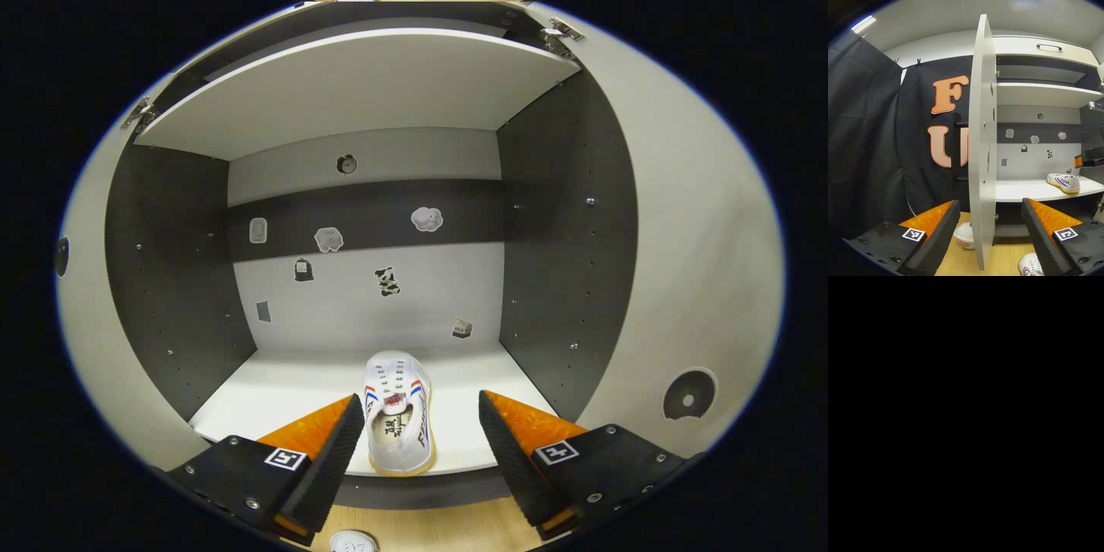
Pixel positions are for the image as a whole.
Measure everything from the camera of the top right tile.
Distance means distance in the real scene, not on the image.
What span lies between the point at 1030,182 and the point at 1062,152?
27.3 cm

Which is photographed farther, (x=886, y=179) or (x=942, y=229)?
(x=886, y=179)

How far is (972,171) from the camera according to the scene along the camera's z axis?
17.6 cm

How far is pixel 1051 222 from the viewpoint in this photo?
74 mm

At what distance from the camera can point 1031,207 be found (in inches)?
4.38

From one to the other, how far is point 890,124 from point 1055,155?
3.813 feet

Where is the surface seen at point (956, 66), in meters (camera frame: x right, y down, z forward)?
(-0.102, -0.645, 0.915)

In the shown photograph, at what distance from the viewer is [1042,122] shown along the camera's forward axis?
0.627 m

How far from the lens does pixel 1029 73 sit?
600 millimetres

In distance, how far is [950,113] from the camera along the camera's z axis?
0.910 m

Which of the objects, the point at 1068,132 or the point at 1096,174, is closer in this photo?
the point at 1096,174

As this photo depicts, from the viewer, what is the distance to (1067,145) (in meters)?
0.580

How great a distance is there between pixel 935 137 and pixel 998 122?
1.530 ft

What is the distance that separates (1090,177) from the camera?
413 millimetres

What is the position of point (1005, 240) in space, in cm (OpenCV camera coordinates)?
(15.5, 54.9, 42.5)

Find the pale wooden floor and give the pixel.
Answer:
(998, 259)

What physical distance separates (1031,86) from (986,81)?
0.316 meters

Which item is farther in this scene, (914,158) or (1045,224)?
(914,158)
